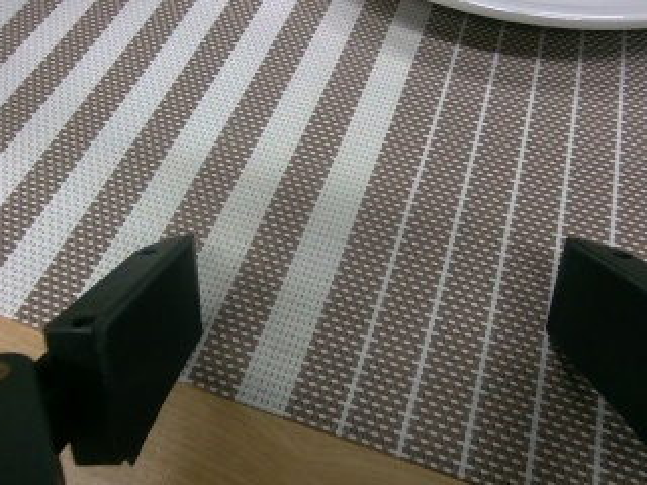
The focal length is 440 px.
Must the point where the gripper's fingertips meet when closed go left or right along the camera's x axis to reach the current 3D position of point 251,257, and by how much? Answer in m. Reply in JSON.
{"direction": "left", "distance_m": 0.028}

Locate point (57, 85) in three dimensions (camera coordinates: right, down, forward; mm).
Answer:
(-83, -49, 138)

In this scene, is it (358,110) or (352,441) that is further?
(358,110)

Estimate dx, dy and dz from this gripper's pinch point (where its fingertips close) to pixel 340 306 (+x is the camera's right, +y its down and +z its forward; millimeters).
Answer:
(-7, 9, -9)

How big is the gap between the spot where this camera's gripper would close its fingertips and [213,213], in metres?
0.04

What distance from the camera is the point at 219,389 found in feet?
0.32

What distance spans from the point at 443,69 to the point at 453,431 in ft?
0.34

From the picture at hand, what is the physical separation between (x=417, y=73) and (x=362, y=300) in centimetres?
7.6

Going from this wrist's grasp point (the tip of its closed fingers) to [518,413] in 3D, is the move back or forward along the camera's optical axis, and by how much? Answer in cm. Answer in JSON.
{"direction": "back", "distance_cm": 2.0}

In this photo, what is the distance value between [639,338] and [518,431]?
0.04 metres

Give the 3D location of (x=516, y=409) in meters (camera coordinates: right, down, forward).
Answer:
(0.041, 0.035, 0.092)

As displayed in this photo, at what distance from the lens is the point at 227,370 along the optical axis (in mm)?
98

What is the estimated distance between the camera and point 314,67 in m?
0.14

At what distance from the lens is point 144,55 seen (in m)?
0.14

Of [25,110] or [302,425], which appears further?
[25,110]

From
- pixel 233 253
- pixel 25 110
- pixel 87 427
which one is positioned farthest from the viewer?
pixel 25 110

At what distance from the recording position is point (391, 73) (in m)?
0.14

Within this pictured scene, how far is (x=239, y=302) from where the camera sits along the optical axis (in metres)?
0.10

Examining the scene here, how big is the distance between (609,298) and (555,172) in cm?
5.6

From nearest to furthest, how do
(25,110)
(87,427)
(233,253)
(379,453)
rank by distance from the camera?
(87,427) → (379,453) → (233,253) → (25,110)

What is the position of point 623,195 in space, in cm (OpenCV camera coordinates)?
(8.0, -1.3, 11.5)

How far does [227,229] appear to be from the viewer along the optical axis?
0.372 feet

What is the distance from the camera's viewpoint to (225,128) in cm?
12.8

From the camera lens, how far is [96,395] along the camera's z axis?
0.200 feet

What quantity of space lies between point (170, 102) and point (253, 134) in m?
0.03

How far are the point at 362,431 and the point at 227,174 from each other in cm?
7.4
